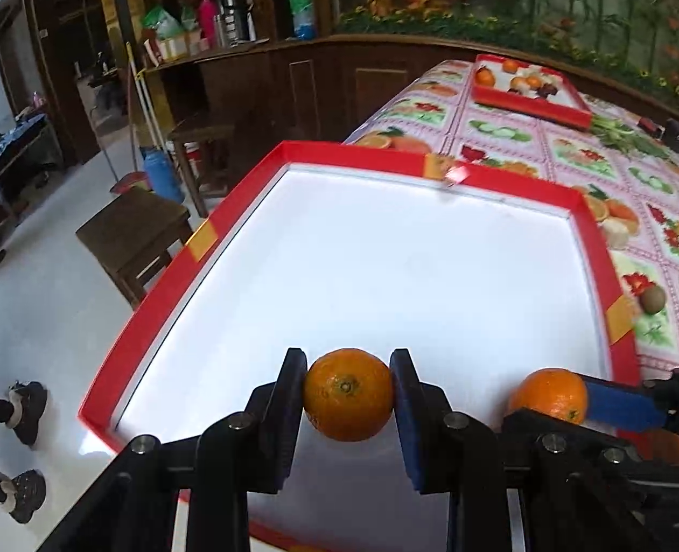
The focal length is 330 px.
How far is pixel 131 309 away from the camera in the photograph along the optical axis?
1.162 m

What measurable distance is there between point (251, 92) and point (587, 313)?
1.511m

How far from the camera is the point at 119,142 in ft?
8.444

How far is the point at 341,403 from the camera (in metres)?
0.099

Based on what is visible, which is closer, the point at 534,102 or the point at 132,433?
the point at 132,433

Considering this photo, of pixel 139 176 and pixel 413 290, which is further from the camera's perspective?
pixel 139 176

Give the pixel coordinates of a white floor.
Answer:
(55, 311)

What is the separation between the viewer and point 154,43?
4.028 ft

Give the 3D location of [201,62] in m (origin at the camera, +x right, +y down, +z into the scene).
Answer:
(-0.658, -0.998, 1.231)

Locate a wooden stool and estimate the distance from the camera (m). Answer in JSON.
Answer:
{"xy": [135, 236], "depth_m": 0.728}

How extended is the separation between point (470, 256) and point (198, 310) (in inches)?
6.77

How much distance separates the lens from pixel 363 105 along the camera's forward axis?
134.0 centimetres

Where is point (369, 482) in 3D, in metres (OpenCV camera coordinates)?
(0.012, 0.086, 0.119)

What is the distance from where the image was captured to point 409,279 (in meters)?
0.191

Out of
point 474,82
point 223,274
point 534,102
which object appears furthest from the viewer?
point 474,82

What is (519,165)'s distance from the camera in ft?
0.992

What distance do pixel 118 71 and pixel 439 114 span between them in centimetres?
206.2

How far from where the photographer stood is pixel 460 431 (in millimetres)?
67

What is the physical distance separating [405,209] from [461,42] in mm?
1231
